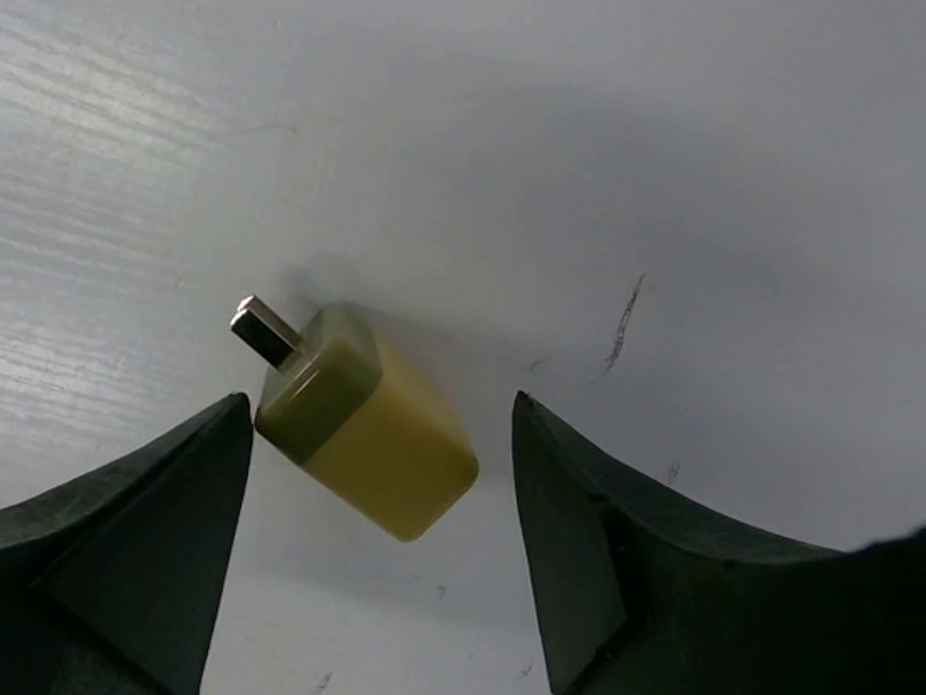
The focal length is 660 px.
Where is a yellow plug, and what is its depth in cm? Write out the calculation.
Pixel: (386, 457)
Opposite edges: (237, 311), (455, 503)
Span in pixels = sqrt((455 - 237)^2 + (503 - 311)^2) = 290 px
Physical span: about 6.4 cm
Depth = focal length * physical span / span in pixels = 660 * 6.4 / 290 = 14.6 cm
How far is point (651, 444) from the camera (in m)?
0.183
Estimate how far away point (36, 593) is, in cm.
6.5
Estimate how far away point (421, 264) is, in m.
0.164
